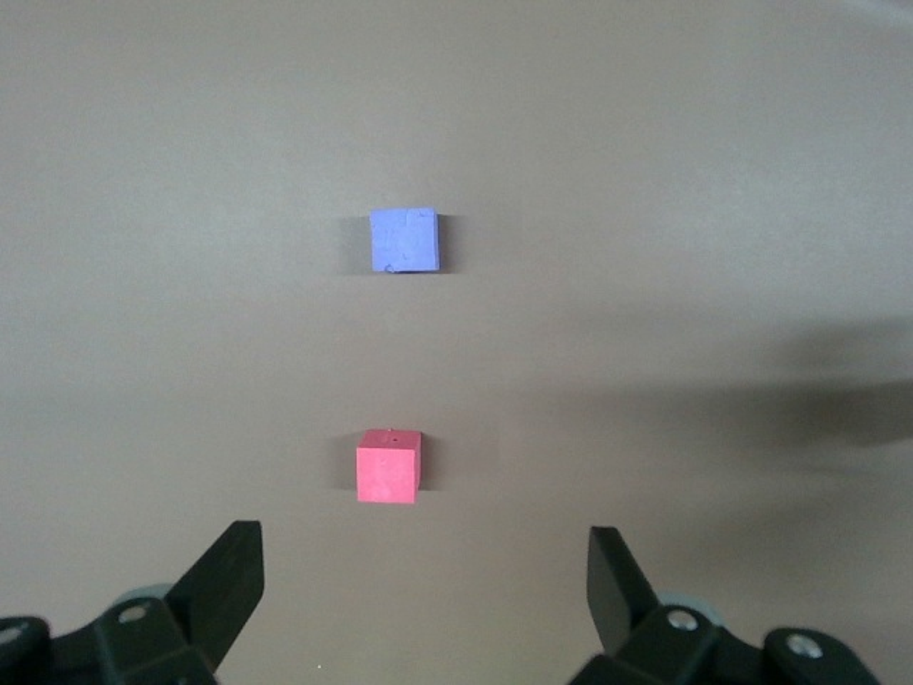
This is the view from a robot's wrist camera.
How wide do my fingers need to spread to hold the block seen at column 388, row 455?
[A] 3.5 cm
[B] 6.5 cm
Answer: [B]
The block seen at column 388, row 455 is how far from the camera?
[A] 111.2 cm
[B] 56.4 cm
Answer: [B]
